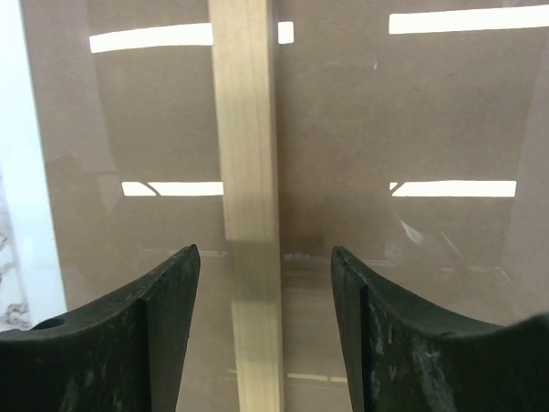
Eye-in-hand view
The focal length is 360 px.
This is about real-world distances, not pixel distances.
how far pixel (129, 302) from pixel (298, 291)
Answer: Estimated: 10.0 cm.
Is pixel (45, 195) out past 36 cm from the camera?
Answer: no
Estimate the distance that separates pixel (127, 239) and pixel (495, 240).
Answer: Around 17.3 cm, point to point.
Distance from camera to pixel (495, 240): does it exceed 8 cm?
Answer: yes
From the camera, how far is pixel (129, 302)?
Answer: Pixel (129, 302) sits about 8.9 cm away.
